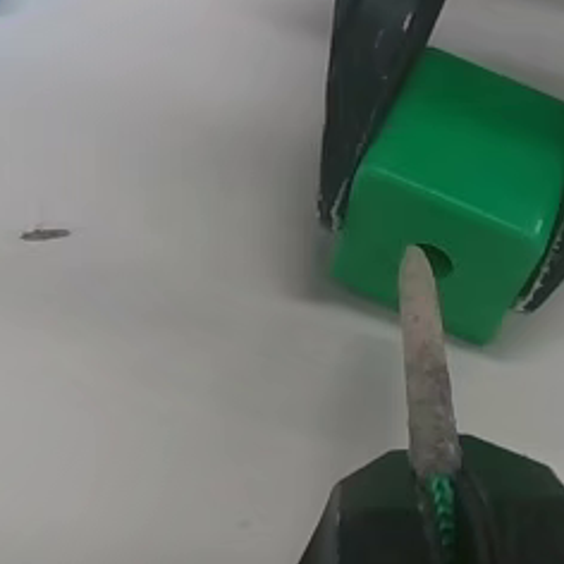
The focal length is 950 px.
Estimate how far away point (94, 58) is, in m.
0.181
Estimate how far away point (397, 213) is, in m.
0.132
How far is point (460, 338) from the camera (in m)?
0.149
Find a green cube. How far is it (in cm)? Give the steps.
Pixel: (469, 163)
Endpoints: (363, 156), (548, 235)
Size in pixels = √((548 - 363)² + (235 - 156)²) = 201 px
Real size ≈ 2.7 cm
Distance from the camera = focal length × real size / size in pixels = 950 × 2.7 / 201 = 12.8 cm
